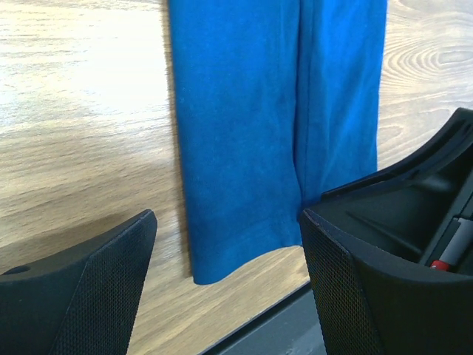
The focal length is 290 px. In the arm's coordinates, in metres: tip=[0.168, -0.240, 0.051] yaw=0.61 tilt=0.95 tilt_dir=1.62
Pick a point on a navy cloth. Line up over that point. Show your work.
Navy cloth: pixel (276, 77)
Where the gripper would land: (193, 206)
Error right in the picture ≈ 0.066 m
Error up in the picture ≈ 0.086 m
Picture right, in the arm's axes = (cos(yaw), sin(yaw)) = (cos(0.61), sin(0.61)) = (0.820, 0.573)
Picture up, in the arm's axes = (-sin(yaw), cos(yaw)) = (-0.573, 0.820)
Move = error right * picture right + error up * picture up = 0.066 * (0.820, 0.573) + 0.086 * (-0.573, 0.820) = (0.005, 0.108) m
Goal = tip + move = (0.168, -0.240) + (0.005, 0.108) = (0.173, -0.132) m
Distance to move = sqrt(0.005^2 + 0.108^2) = 0.108 m
Lined up already (within 0.02 m)? 0.108 >= 0.02, so no
